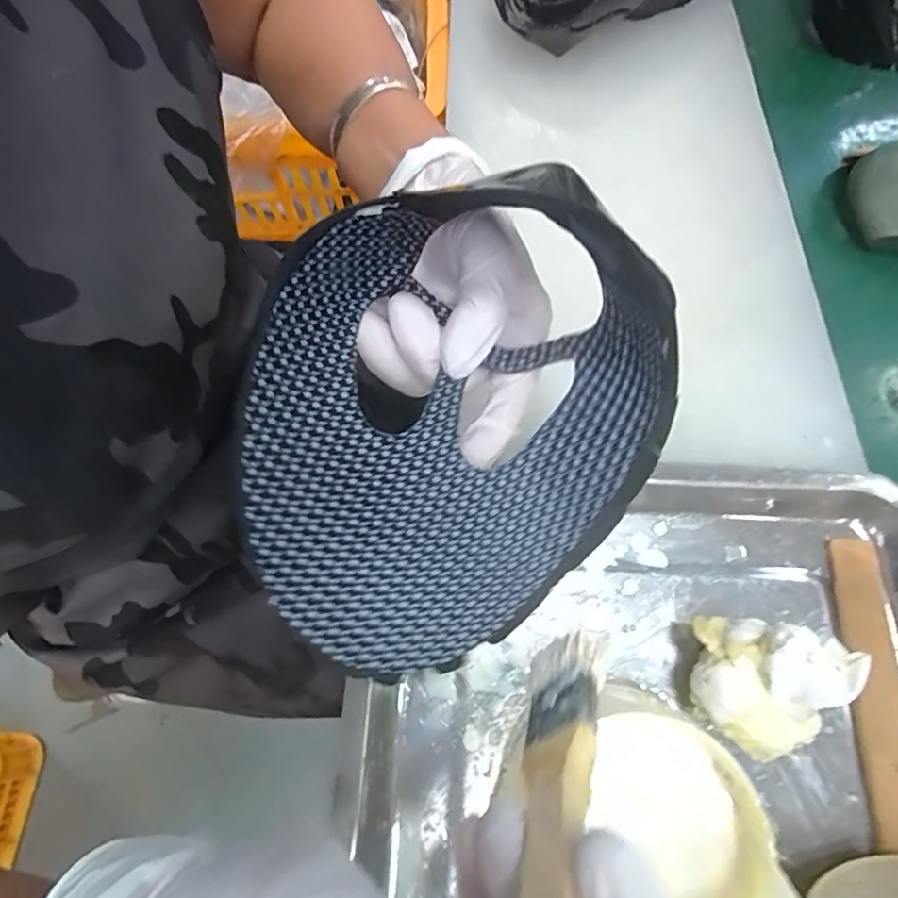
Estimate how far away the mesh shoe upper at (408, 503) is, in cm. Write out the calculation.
Edge pixels: (450, 189), (450, 668)
Actual span ~ 17.3 cm
Span in pixels = 668 - 189 = 479 px
Focal length ~ 530 px
Depth = focal length * actual span / span in pixels = 530 * 17.3 / 479 = 19.1 cm
